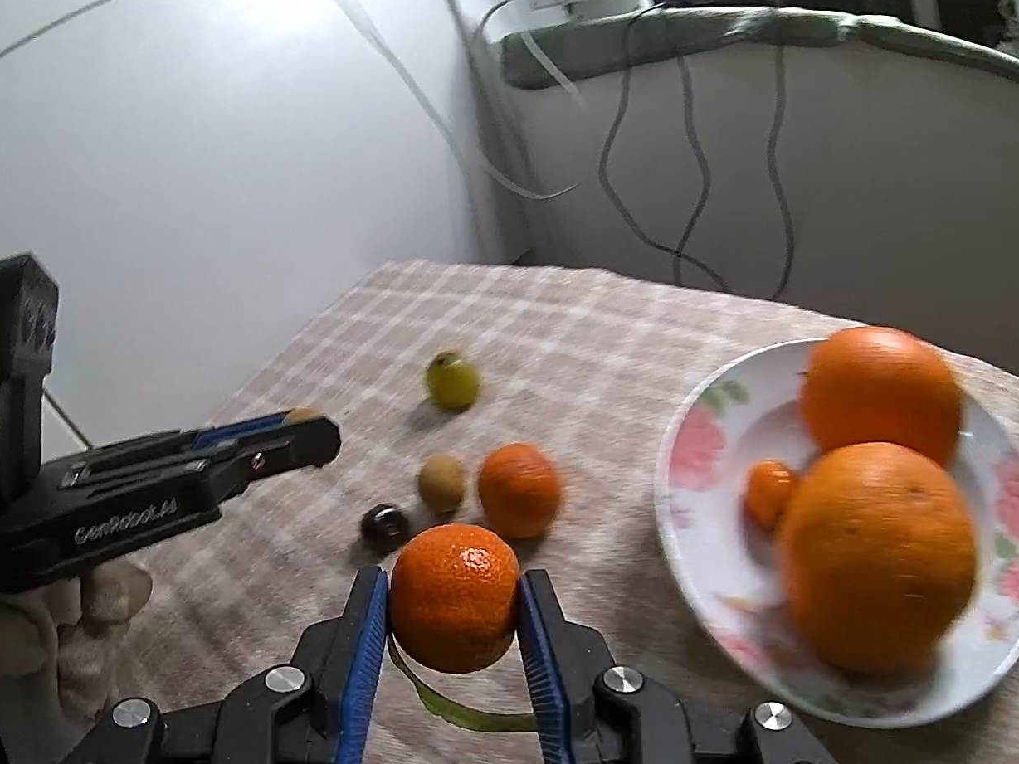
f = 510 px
Does the green fruit at (450,377) measure over 20 mm across? True or false?
true

Thinking about the green fruit at (450,377), would the orange at (454,579) need to go farther away from the camera or closer to the camera to end up in the same spot?
farther

Is the green fruit at (450,377) supposed to come closer to the camera or go farther from the camera to get to the white dish at (740,418)?
closer

Is the green fruit at (450,377) positioned on the right or on the left of the white dish at (740,418), as seen in the image?
left

Which way, left or right, should the orange at (454,579) be dragged across the image to reach the white dish at (740,418)?
right

For moving the white dish at (740,418) to the orange at (454,579), state the direction in the image: up or down.
down

The orange at (454,579) is the goal: which vertical direction on screen gets the green fruit at (450,377) there?
down

